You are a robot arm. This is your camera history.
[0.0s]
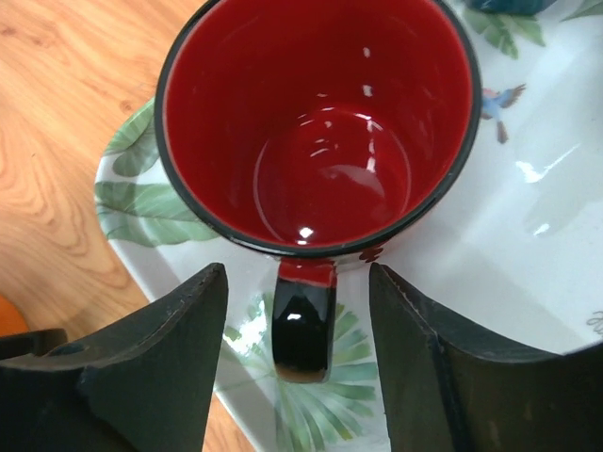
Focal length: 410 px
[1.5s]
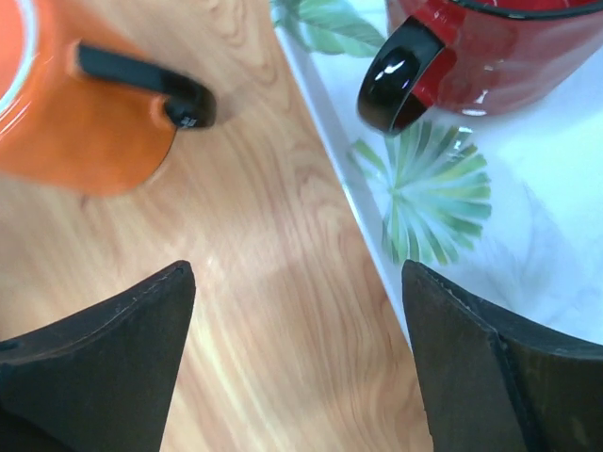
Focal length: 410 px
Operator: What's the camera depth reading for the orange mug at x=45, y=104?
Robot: around 14.6cm
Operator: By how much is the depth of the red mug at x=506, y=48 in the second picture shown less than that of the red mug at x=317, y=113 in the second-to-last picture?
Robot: 4.7cm
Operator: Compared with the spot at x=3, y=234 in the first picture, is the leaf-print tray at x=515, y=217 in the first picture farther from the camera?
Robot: no
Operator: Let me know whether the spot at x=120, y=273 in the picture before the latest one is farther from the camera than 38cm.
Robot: no
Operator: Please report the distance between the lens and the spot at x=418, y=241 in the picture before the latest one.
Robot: around 18.1cm
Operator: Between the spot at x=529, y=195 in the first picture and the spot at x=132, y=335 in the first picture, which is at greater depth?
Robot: the spot at x=529, y=195 in the first picture
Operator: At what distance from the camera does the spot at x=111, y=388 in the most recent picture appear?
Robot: around 8.4cm
